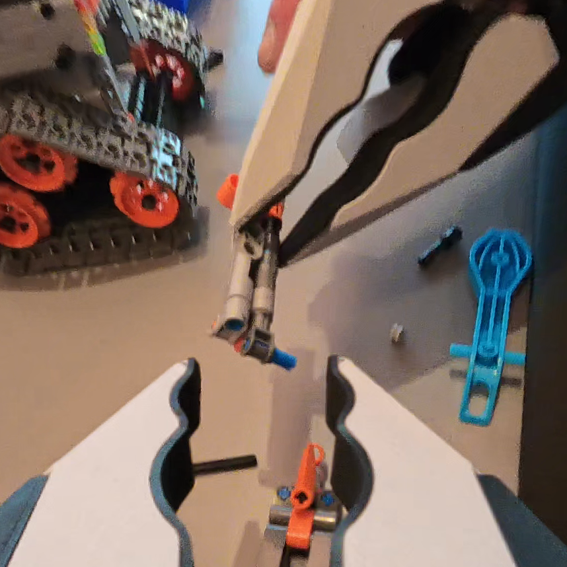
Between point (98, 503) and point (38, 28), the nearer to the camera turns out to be point (98, 503).
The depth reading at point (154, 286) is twenty-nine centimetres.
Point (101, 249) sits thirty-one centimetres from the camera.
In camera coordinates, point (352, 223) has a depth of eighteen centimetres.
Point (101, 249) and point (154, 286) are four centimetres apart.
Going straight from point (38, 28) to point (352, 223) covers seventeen centimetres.
